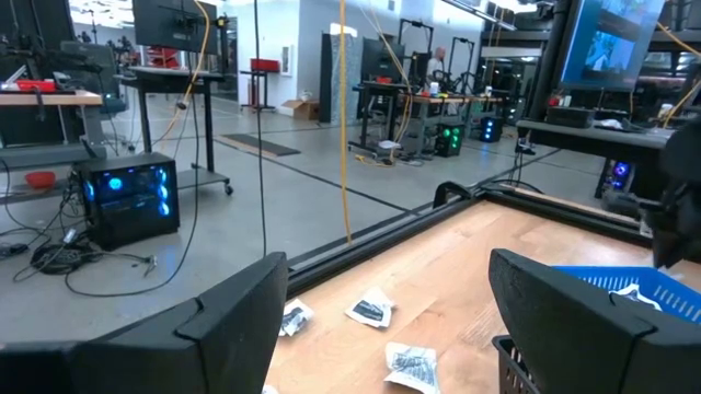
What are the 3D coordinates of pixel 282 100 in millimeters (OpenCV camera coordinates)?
(-1075, -1509, 5328)

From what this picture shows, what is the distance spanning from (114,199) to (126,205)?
0.064 meters

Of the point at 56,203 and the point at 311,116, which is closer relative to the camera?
the point at 56,203

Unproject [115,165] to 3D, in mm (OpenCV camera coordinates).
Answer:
(-1204, -175, 1778)

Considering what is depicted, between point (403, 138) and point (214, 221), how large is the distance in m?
2.464

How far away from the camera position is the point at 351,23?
15.521ft

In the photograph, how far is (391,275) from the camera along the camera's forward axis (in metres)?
0.453

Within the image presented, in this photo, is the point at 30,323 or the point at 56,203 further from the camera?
the point at 56,203

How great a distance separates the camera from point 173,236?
1.974 metres

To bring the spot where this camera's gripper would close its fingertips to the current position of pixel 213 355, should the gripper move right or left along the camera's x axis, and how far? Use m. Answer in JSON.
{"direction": "left", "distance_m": 0.035}

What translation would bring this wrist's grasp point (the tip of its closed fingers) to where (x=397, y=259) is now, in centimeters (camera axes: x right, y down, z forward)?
(5.0, 6.3, 38.2)

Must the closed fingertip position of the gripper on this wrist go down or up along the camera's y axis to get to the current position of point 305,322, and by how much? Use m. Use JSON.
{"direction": "down", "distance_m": 0.102}

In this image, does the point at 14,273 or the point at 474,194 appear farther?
the point at 14,273

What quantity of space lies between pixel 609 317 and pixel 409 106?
3.972 m

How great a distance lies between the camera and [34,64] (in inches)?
64.50

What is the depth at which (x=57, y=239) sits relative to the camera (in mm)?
1860

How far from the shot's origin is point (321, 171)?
3153 mm

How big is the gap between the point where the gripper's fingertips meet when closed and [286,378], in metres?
0.229

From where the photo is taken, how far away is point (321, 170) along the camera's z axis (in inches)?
125.43

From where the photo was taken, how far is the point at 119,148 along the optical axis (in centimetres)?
285.5

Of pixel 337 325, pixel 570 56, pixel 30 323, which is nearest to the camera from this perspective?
pixel 337 325

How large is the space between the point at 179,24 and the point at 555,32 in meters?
2.067

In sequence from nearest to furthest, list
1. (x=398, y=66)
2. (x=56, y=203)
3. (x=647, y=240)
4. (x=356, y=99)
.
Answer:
(x=647, y=240), (x=56, y=203), (x=398, y=66), (x=356, y=99)

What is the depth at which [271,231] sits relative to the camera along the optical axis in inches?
81.84

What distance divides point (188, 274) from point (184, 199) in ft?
3.173

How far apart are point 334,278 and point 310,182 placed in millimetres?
2573

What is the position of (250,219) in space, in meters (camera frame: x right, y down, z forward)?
(-0.656, 0.121, 2.254)
